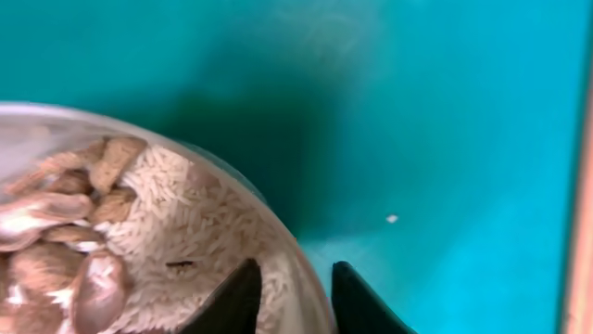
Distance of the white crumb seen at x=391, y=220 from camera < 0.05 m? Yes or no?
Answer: no
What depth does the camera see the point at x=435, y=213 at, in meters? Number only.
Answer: 0.113
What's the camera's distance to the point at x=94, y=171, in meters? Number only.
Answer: 0.097
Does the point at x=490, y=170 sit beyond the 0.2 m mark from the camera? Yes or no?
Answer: no
